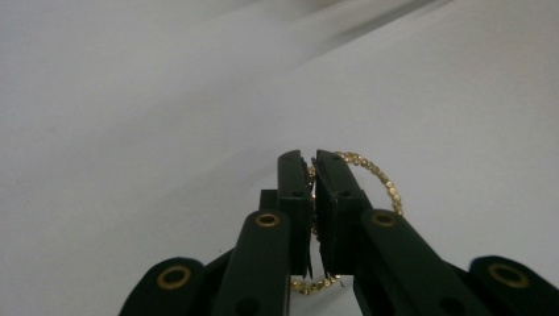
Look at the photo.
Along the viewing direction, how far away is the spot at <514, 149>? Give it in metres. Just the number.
0.166
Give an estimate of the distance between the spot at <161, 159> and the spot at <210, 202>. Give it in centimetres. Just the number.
3.5
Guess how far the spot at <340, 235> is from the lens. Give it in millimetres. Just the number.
77
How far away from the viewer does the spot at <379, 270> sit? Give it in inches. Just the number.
2.4
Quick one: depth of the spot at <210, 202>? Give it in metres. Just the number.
0.139
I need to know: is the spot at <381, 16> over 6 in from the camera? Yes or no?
yes
